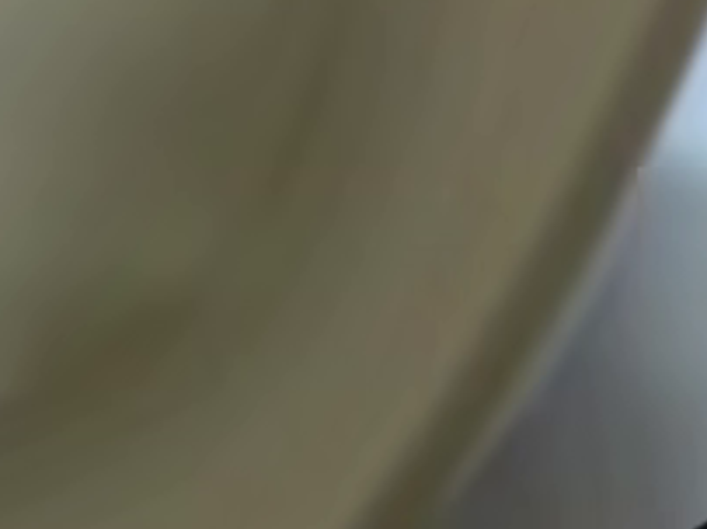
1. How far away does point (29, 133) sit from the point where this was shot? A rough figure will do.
approx. 12 centimeters
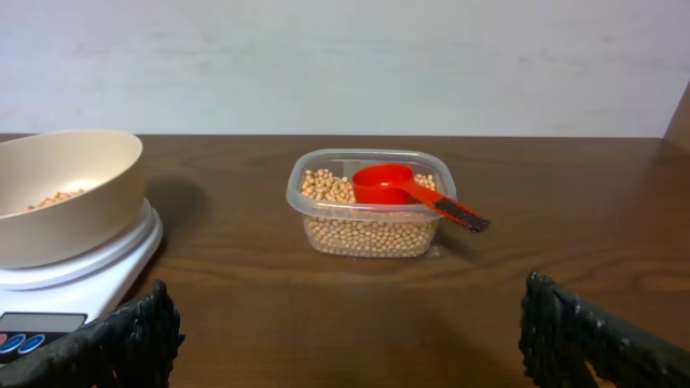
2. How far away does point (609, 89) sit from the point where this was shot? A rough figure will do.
approx. 59 centimeters
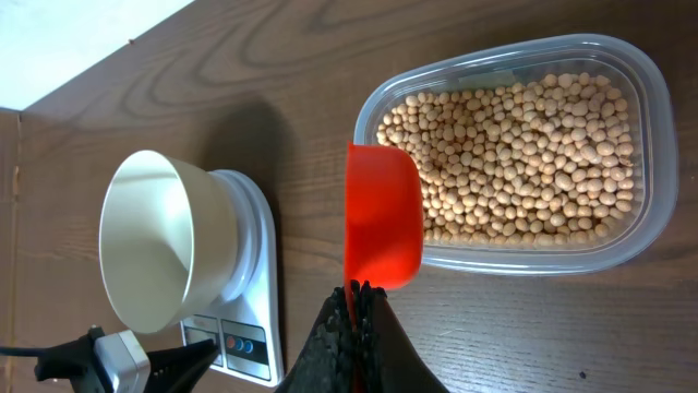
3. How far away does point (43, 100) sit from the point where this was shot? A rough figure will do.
approx. 77 centimeters
